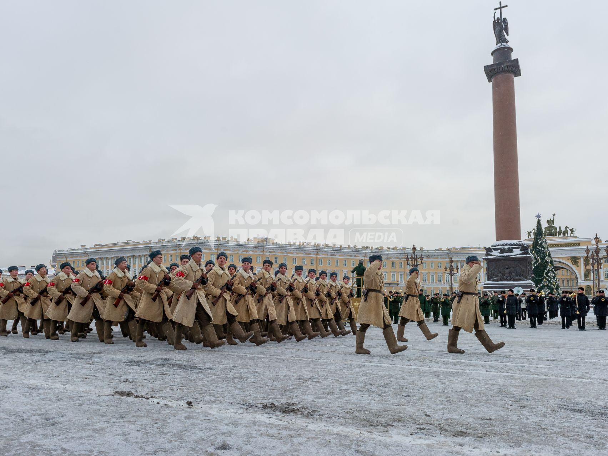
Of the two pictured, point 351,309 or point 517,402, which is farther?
point 351,309

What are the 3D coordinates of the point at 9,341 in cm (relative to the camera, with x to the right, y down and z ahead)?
(-620, 239, 1062)

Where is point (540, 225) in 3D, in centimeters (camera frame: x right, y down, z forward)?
(2221, -18, 4756)

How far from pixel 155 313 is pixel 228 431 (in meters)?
6.28

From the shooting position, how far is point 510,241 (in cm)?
2966

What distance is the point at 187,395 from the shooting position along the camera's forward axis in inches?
186

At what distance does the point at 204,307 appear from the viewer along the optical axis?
8.54 metres

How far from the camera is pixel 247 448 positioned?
3.21 metres

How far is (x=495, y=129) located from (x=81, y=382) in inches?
1186

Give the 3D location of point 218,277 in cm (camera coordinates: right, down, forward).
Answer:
(-163, 95, 963)

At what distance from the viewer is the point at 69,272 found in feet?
39.9

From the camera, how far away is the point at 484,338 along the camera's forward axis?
28.1 feet

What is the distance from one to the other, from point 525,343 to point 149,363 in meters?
8.38

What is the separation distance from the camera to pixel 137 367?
6.51 metres

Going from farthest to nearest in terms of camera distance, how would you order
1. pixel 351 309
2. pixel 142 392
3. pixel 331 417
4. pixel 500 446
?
1. pixel 351 309
2. pixel 142 392
3. pixel 331 417
4. pixel 500 446

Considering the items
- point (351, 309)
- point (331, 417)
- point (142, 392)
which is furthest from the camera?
point (351, 309)

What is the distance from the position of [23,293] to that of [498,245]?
25.4m

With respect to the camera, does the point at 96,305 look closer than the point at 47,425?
No

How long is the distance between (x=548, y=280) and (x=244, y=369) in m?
43.0

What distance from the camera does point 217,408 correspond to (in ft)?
13.8

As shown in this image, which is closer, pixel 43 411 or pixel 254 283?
pixel 43 411

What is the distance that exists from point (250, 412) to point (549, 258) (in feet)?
151

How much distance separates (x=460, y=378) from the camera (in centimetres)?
588
